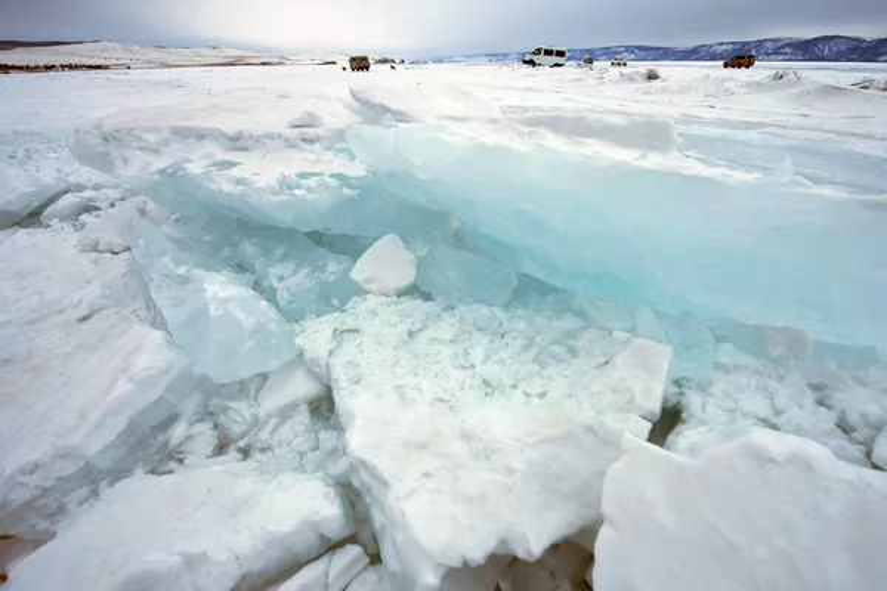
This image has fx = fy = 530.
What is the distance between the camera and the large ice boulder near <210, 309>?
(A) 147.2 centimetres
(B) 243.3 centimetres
B

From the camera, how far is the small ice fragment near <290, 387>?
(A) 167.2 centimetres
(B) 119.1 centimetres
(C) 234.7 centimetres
C

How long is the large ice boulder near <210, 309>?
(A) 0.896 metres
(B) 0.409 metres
A

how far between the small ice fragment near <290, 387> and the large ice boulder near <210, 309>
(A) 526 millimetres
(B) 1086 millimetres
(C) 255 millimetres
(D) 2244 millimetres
A

